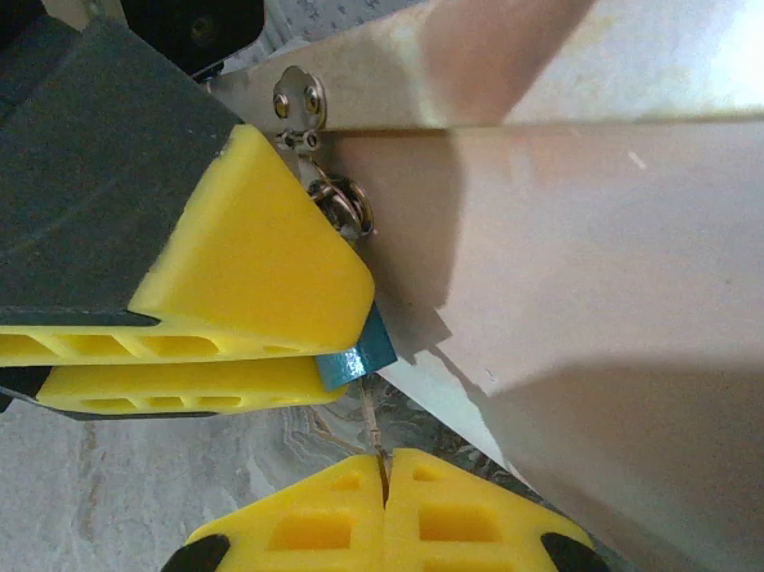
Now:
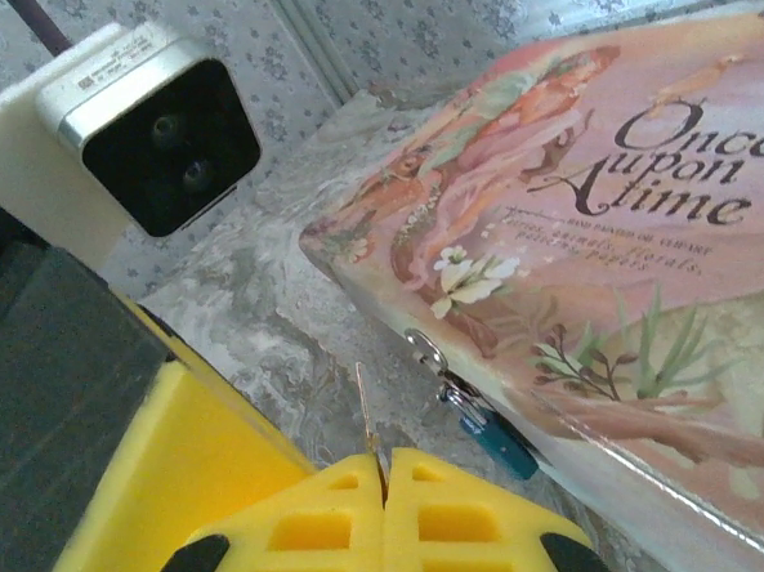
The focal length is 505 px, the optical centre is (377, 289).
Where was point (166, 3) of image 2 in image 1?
out of view
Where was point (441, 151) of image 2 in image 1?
hidden
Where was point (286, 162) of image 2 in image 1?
hidden
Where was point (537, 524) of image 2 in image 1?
on the gripper
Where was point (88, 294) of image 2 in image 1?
moved
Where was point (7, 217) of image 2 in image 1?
moved
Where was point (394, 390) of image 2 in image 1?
hidden
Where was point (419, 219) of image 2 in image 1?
hidden
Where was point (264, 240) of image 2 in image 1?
hidden
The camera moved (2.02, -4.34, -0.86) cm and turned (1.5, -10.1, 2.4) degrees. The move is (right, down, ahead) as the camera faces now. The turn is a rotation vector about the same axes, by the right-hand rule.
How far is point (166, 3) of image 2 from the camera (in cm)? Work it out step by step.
In image 1: out of view, so can't triangulate
Depth by eye ≈ 63.0 cm
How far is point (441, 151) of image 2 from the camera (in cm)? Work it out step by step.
In image 1: hidden, so can't triangulate
Depth by eye ≈ 24.6 cm
